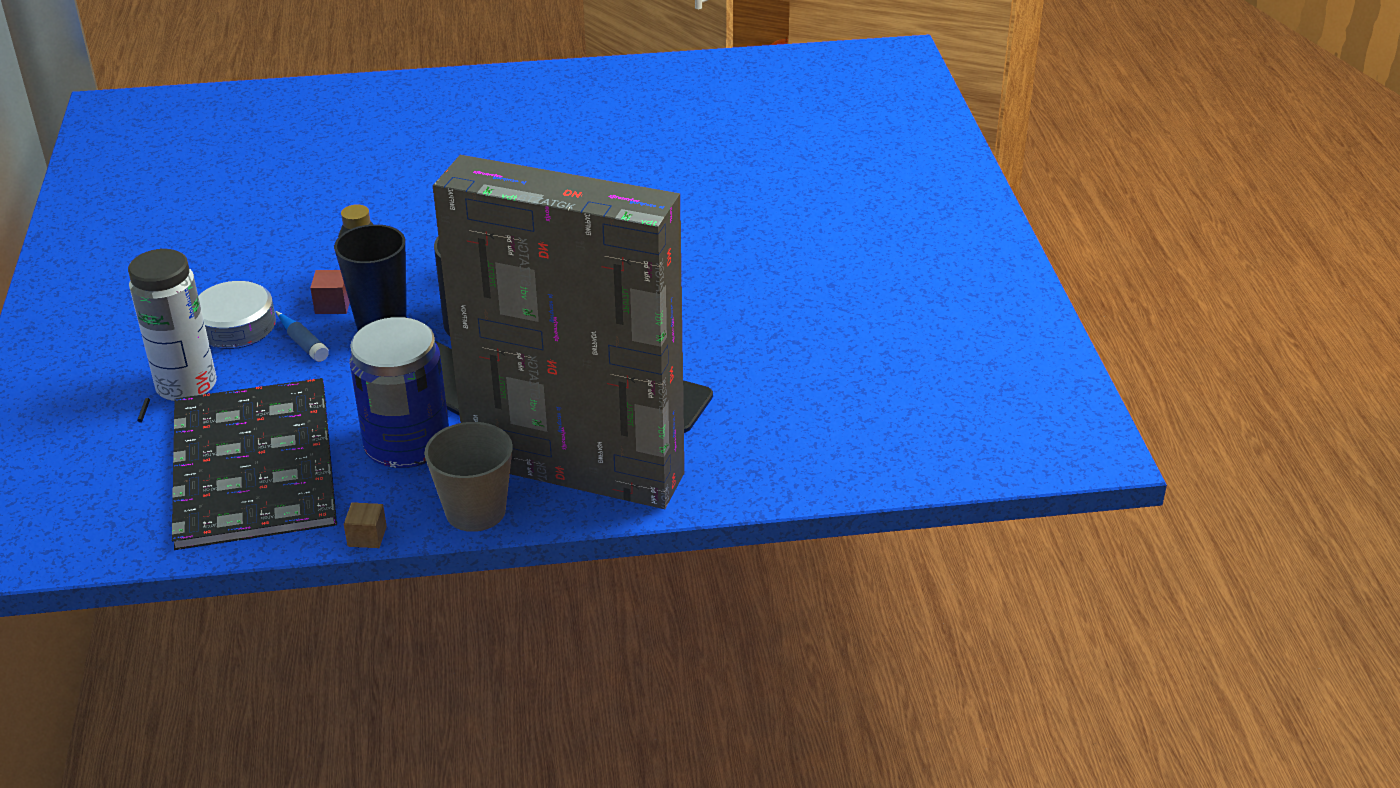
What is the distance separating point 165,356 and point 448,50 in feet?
7.058

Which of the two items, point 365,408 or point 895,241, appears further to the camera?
point 895,241

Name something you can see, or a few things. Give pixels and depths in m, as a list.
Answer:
- jar (398, 390): 1.611 m
- book (251, 464): 1.664 m

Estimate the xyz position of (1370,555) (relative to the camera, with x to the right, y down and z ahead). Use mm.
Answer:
(967, 233, 2487)

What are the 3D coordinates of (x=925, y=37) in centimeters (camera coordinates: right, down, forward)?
(31.3, -49.5, 239.3)

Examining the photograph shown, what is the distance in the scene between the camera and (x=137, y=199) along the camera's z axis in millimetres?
2070

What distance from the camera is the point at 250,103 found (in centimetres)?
225.5

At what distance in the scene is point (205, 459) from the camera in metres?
1.671

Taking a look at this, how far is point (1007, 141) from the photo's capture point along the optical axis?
2.834 meters

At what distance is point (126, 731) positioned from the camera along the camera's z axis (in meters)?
2.241

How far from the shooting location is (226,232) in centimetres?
201.1

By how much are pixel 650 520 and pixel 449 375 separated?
0.989 feet

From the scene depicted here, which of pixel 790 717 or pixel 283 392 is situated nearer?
pixel 283 392

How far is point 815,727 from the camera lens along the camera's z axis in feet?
7.347

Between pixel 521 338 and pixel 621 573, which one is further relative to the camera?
pixel 621 573

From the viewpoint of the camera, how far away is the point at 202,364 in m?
1.744

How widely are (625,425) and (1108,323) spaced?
156.7 centimetres

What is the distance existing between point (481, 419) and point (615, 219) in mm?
292
